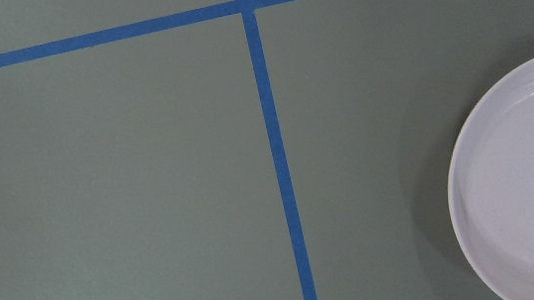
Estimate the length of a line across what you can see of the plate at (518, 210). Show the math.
Real span ~ 15.6 cm
Edges: (502, 77), (502, 299)
Span in the image = 299 - 77 = 222 px
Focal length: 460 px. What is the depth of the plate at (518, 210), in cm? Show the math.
Distance = focal length * real span / span in the image = 460 * 15.6 / 222 = 32.3 cm
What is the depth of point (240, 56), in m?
0.349
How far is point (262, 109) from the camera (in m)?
0.350
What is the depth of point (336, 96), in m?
0.348
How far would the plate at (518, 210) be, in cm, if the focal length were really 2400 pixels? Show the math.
Distance = focal length * real span / span in the image = 2400 * 15.6 / 222 = 168.6 cm
